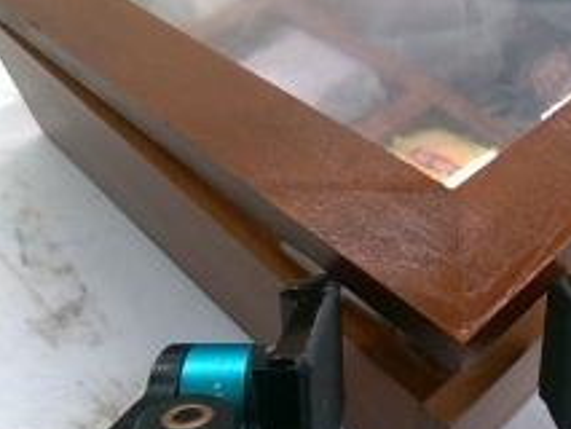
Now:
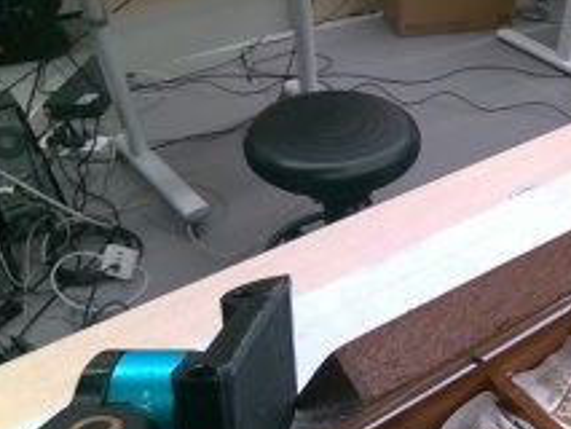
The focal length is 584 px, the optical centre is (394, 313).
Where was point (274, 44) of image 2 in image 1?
out of view
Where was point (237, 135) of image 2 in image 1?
out of view
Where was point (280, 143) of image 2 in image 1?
out of view
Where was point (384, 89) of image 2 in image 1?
out of view
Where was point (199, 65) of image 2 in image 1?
out of view
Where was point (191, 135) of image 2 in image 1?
out of view
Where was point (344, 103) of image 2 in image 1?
out of view
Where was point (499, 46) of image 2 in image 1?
out of view
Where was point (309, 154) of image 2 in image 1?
out of view
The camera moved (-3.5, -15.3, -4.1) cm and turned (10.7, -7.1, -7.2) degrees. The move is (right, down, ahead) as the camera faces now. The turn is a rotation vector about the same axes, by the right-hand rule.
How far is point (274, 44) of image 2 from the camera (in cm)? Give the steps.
Same point in image 1: out of view, so can't triangulate
Depth: about 242.1 cm
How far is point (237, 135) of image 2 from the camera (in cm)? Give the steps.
Same point in image 1: out of view, so can't triangulate
Depth: about 189.3 cm
